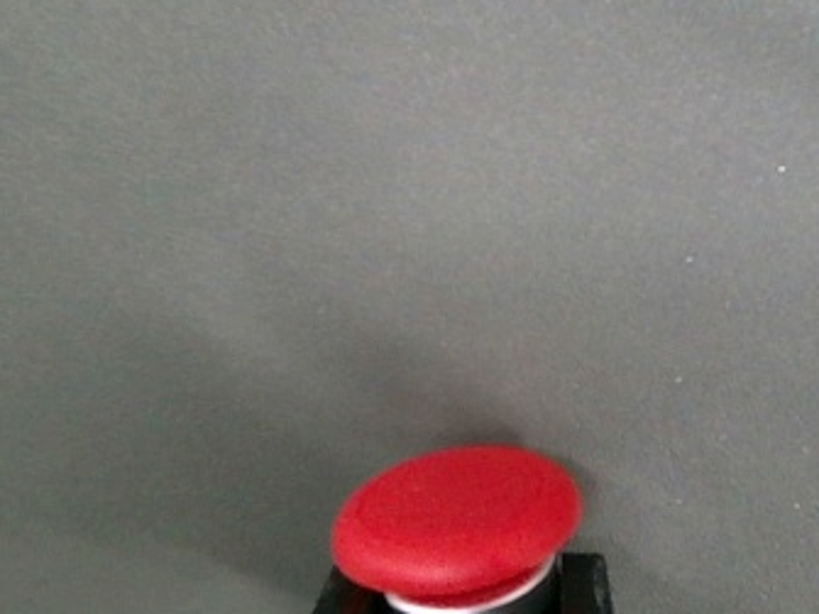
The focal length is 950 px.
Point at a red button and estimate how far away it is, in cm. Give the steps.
Pixel: (453, 527)
Opposite edges: (336, 525), (575, 525)
Apparent size = 575 - 336 = 239 px
Physical size ~ 3.6 cm
Distance from the camera = focal length * physical size / apparent size = 950 * 3.6 / 239 = 14.3 cm
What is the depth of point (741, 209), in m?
0.15
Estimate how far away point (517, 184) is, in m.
0.15
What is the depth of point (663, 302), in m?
0.16
